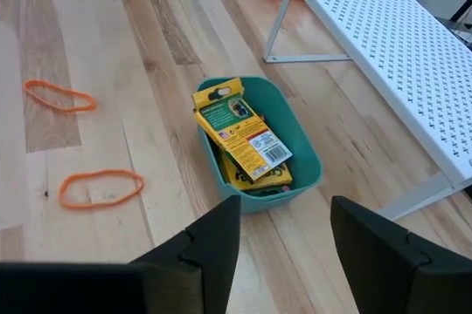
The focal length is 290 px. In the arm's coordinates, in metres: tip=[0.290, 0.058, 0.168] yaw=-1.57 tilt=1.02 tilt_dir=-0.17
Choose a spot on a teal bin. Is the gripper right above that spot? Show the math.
Teal bin: pixel (288, 139)
Spot straight below the gripper: (215, 299)
Gap right in the image ~ 0.066 m
Gap up in the image ~ 0.174 m
Image right, in the arm's axes = (cos(yaw), sin(yaw)) = (cos(-1.57), sin(-1.57)) = (0.001, -1.000)
Image up, in the arm's axes = (-sin(yaw), cos(yaw)) = (1.000, 0.001)
Move = gap right * image right + gap up * image up = 0.066 * (0.001, -1.000) + 0.174 * (1.000, 0.001) = (0.174, -0.066) m
Goal = tip + move = (0.290, 0.058) + (0.174, -0.066) = (0.464, -0.008) m
Length of the move = sqrt(0.174**2 + (-0.066)**2) = 0.186 m
Lined up (within 0.02 m)? 0.186 >= 0.02, so no
